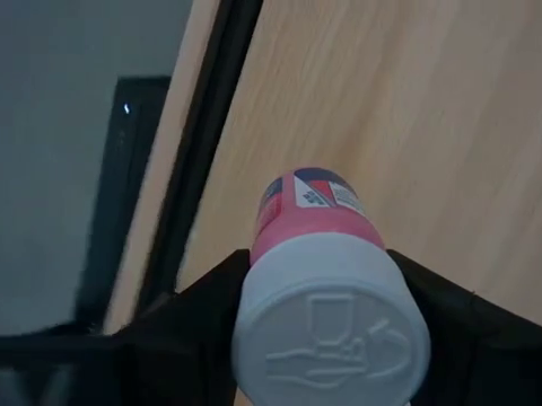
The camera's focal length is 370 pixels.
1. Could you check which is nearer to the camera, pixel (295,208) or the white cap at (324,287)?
The white cap at (324,287).
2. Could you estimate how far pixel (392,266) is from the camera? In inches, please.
2.8 inches.
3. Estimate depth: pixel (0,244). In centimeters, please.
118.1 centimeters.
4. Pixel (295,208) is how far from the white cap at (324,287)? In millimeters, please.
32 millimeters.
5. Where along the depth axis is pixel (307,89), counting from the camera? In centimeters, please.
17.1 centimeters.
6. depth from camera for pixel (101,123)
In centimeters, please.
107.6 centimeters.
